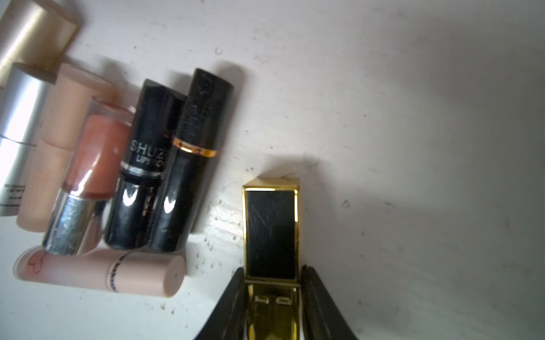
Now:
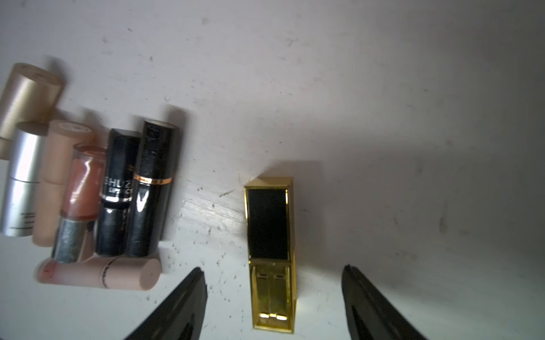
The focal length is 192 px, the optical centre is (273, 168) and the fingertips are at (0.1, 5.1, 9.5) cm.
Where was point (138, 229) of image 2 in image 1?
[169, 214]
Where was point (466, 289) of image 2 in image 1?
out of view
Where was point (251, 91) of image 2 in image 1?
[333, 48]
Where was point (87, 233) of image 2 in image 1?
[94, 217]
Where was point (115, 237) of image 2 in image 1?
[135, 224]
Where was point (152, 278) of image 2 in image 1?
[176, 281]
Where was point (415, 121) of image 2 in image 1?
out of view
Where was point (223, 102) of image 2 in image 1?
[294, 60]
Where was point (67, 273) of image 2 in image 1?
[60, 269]
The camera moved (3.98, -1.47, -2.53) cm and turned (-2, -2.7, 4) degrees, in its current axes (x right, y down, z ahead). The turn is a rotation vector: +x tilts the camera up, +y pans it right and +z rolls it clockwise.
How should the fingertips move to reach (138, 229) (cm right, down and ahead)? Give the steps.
Match in image 1: (169, 214)
Lens distortion: small
With the camera's turn undone = (169, 214) rotated by (2, 2.7, -4) degrees = (184, 213)
Parallax in x = 184 − 138 = 46 px
Pixels from centre = 184 − 273 = -89 px
Depth = (focal length × move right − pixels from centre × move ahead) ÷ parallax = (192 × 3.98 − (-89) × (-2.53)) ÷ 46 = (764.16 − 225.17) ÷ 46 = 538.99 ÷ 46 = 11.7 cm
Right of the camera ≈ -8.3 cm
Down from the camera ≈ 3.5 cm
From the fingertips = (right, down, depth) − fingertips = (-8.3, 3.5, 11.7) − (0.1, 5.1, 9.5) = (-8.4, -1.6, 2.2) cm
Would the fingertips close on that exact spot? no
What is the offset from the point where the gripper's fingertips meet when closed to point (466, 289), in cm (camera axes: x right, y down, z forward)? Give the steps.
Match in image 1: out of view, so can't triangulate
Depth ≈ 10.3 cm
Right of the camera ≈ 10.4 cm
Down from the camera ≈ 6.1 cm
From the fingertips = (right, down, depth) − fingertips = (10.4, 6.1, 10.3) − (0.1, 5.1, 9.5) = (10.3, 1.0, 0.8) cm
Would the fingertips close on that exact spot? no
